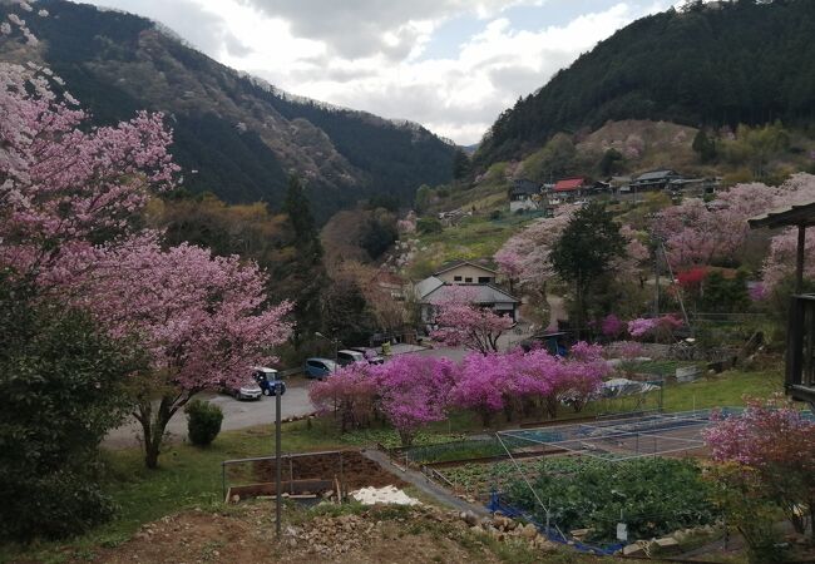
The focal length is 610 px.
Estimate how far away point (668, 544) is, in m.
9.422
